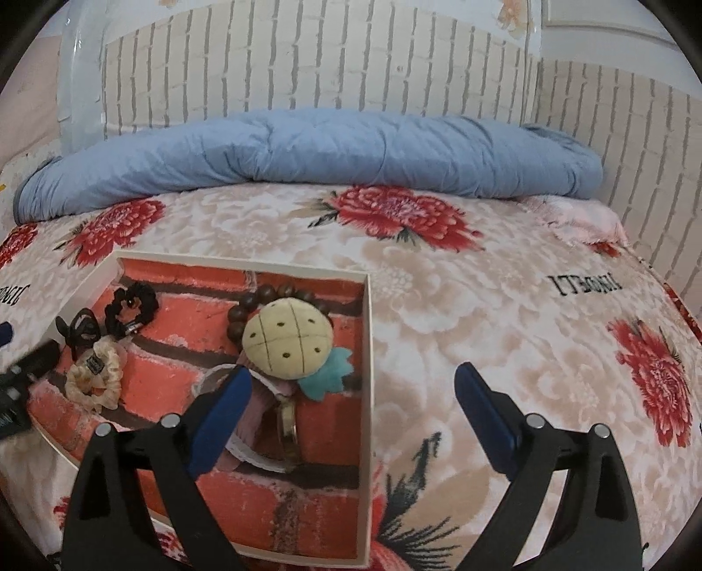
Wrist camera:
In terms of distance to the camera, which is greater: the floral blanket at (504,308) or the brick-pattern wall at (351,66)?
The brick-pattern wall.

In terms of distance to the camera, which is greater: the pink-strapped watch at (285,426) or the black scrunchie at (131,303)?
The black scrunchie.

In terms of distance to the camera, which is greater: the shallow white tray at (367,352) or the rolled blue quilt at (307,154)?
The rolled blue quilt.

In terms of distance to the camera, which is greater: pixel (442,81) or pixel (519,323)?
Pixel (442,81).

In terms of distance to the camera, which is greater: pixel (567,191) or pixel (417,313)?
Pixel (567,191).

